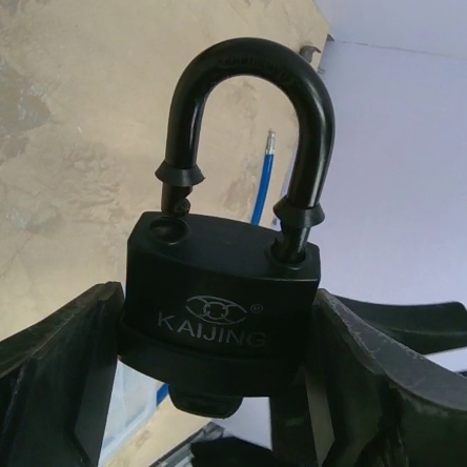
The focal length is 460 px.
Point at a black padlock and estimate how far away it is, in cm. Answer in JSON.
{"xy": [221, 278], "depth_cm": 11.4}
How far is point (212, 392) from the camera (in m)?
0.12
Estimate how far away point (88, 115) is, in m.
0.36
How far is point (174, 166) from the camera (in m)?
0.12
